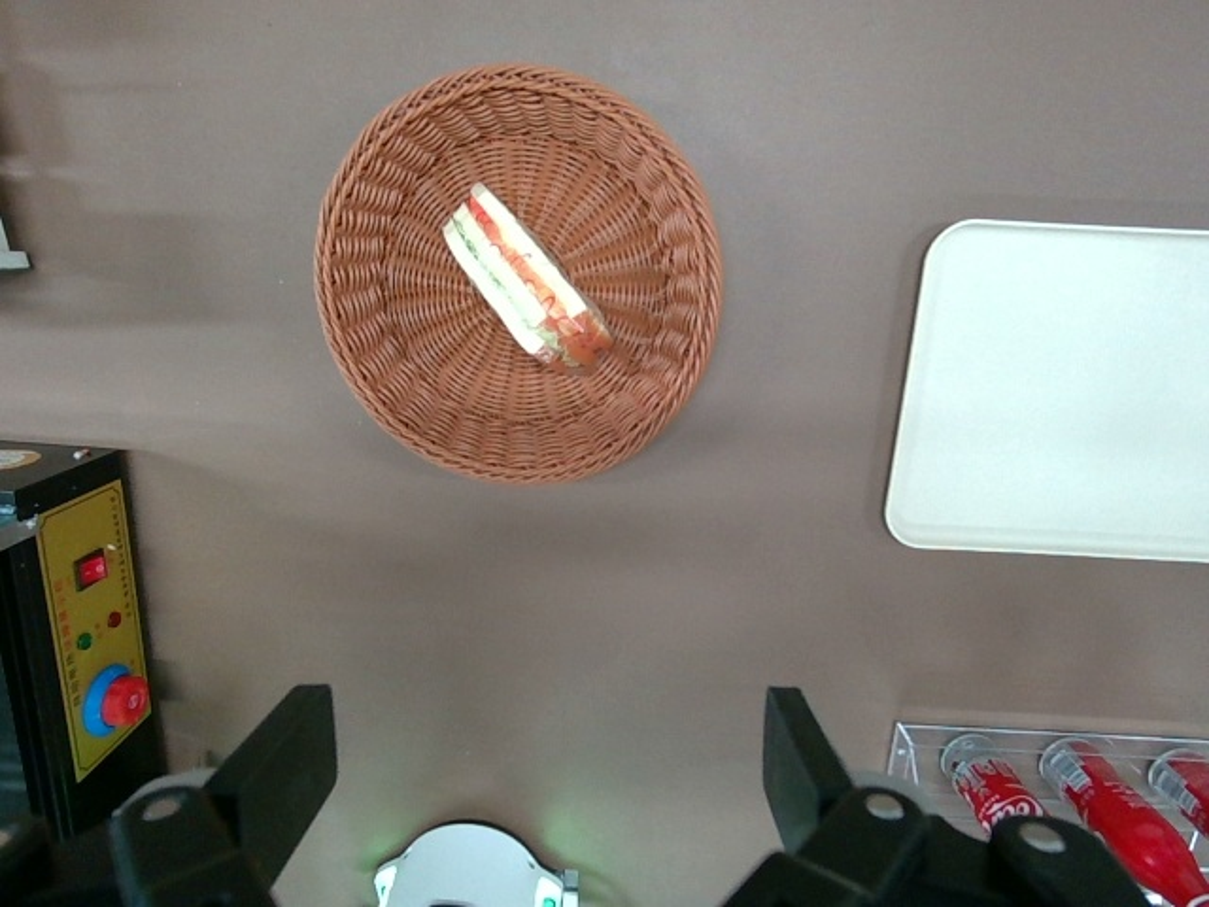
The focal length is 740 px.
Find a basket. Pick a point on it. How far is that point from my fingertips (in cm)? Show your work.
Where the fingertips would meet: pixel (555, 698), depth ≈ 16.3 cm
Basket: pixel (397, 386), depth ≈ 57.0 cm
Forward = object depth - fingertip depth = 57.0 - 16.3 = 40.7 cm
Right of the fingertips ≈ -15.3 cm
Down from the fingertips ≈ -11.2 cm
Total distance = sqrt(forward^2 + right^2 + down^2) = sqrt(40.7^2 + (-15.3)^2 + (-11.2)^2) = 44.9 cm
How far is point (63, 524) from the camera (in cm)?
54.9
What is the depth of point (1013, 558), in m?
0.628
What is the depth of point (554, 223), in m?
0.555
